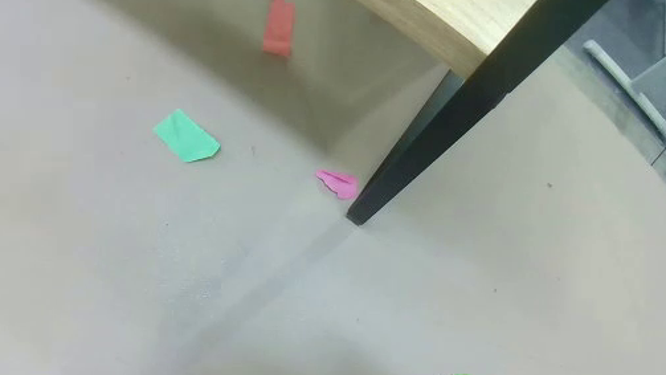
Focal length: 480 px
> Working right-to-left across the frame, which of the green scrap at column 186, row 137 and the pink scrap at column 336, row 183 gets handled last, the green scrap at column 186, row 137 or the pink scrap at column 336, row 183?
The green scrap.
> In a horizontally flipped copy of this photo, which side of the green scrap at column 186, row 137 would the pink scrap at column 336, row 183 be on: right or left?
Left.
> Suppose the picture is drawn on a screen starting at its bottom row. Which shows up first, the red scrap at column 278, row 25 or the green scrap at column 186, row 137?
The green scrap.
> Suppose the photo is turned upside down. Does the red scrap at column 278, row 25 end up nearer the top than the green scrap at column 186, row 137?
No.
